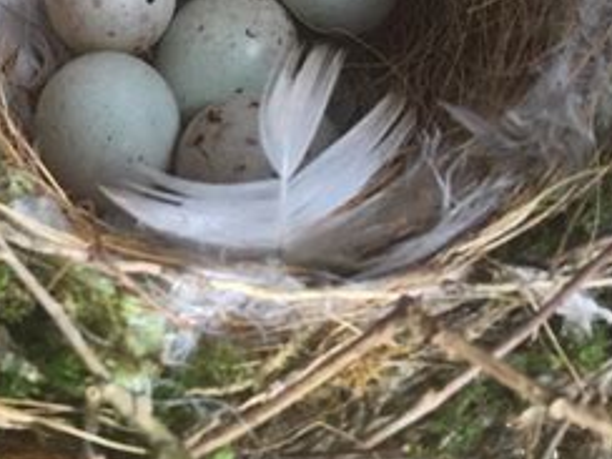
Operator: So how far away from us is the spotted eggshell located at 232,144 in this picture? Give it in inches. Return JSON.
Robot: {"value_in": 11.4}
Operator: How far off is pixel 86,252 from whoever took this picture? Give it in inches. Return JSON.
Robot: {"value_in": 10.0}
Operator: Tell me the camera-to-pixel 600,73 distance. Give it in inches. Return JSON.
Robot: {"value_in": 10.8}
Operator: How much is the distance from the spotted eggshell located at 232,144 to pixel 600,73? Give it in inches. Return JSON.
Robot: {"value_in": 1.9}
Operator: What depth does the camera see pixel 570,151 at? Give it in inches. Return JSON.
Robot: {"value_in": 10.6}
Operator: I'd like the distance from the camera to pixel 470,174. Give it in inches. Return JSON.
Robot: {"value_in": 11.0}
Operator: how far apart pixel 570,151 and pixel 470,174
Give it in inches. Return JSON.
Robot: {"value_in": 0.6}
